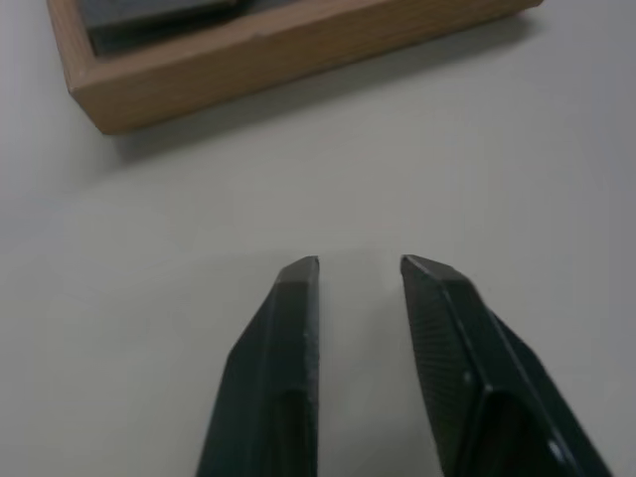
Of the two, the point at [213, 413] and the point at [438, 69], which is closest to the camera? the point at [213, 413]
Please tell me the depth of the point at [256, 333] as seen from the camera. roughly 70mm
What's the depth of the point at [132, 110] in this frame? roughly 122mm
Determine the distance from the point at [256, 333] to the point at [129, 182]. roughly 89mm
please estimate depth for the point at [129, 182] roughly 131mm
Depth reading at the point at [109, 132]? roughly 126mm
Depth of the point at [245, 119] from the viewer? roughly 140mm
